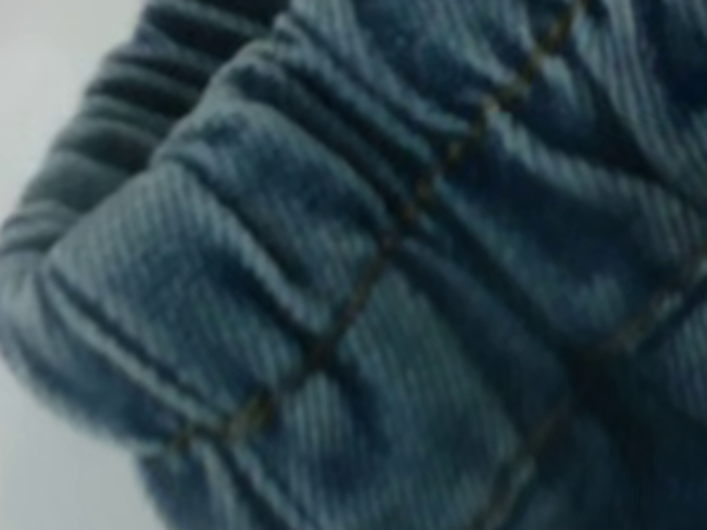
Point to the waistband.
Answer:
(264, 279)

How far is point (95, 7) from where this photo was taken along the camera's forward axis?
0.562 feet

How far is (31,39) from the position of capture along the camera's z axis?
0.571 ft

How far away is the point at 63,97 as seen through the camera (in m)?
0.174

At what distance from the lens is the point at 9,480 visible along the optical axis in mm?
177

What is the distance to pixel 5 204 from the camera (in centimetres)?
17.7
